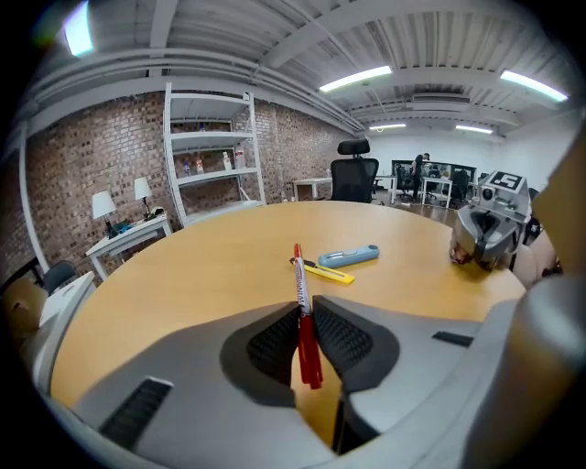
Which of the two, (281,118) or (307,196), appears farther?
(307,196)

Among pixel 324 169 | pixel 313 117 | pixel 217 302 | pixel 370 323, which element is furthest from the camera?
pixel 324 169

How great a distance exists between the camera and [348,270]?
0.652 ft

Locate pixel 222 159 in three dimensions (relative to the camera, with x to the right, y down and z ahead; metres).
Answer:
(-1.177, -0.992, 1.677)

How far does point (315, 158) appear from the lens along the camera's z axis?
3275 mm

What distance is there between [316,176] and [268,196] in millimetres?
1549

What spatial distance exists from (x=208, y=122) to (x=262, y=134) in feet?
3.137

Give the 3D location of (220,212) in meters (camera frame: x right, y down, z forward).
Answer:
(-0.937, -0.189, 1.388)

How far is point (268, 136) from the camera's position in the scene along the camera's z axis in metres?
2.198

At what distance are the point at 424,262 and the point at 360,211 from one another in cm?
30.7

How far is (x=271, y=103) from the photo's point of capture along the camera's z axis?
79.29 inches

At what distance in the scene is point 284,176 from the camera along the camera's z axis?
2698 millimetres

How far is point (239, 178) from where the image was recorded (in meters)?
1.908

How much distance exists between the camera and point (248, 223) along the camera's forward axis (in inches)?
17.99

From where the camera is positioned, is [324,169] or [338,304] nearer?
[338,304]

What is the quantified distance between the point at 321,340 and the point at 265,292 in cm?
11.2

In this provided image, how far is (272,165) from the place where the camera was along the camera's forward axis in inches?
95.42

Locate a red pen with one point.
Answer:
(299, 291)
